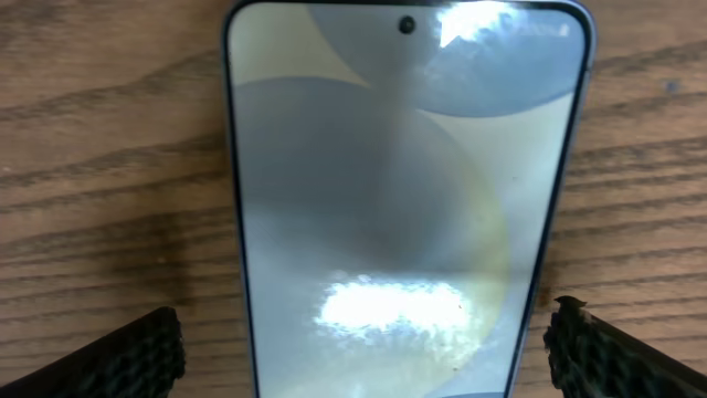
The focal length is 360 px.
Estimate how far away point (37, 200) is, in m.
0.09
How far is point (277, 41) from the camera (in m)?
0.07
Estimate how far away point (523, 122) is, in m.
0.08
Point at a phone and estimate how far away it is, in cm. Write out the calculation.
Pixel: (403, 199)
Opposite edges: (235, 198), (557, 198)
Size in the image = 557 - 235 = 322 px
True size: about 7.8 cm
Depth = focal length * true size / size in the image = 360 * 7.8 / 322 = 8.7 cm
